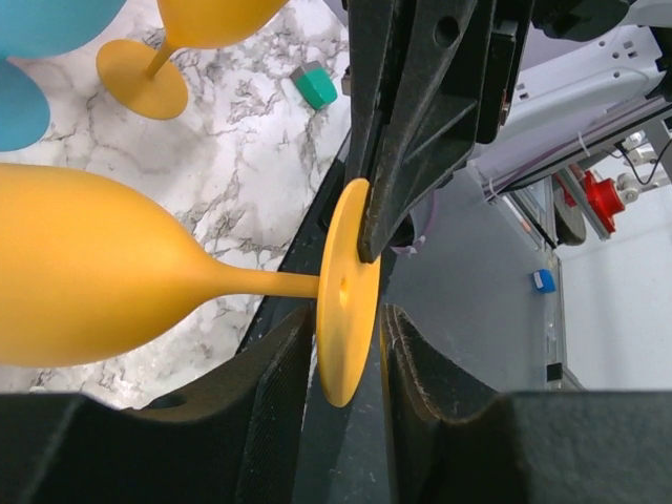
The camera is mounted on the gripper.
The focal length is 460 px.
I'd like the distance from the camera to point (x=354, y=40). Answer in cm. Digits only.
15.6
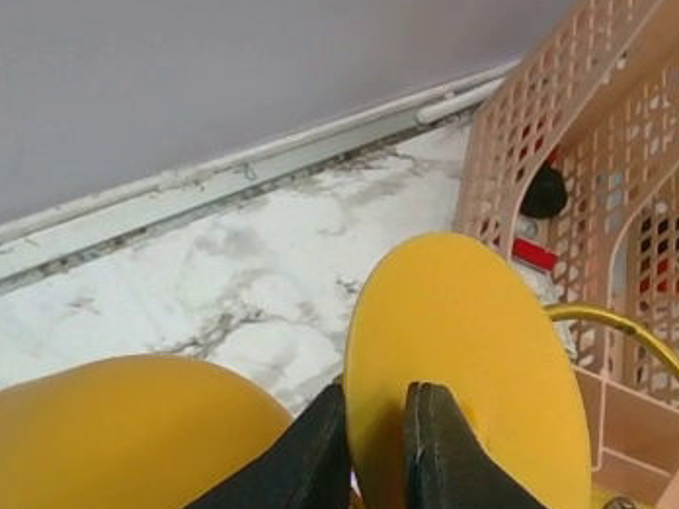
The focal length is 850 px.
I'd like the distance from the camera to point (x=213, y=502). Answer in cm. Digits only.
9.2
